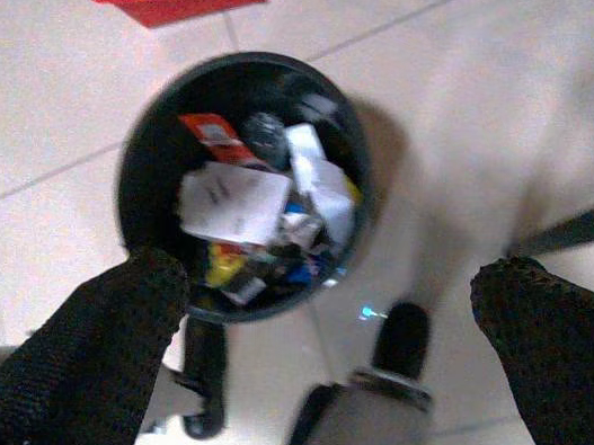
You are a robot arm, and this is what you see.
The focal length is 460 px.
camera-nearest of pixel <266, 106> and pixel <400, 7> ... pixel <266, 106>
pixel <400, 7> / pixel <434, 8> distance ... 4.4 centimetres
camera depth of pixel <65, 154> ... 74.8 centimetres
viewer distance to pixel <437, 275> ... 57.8 centimetres
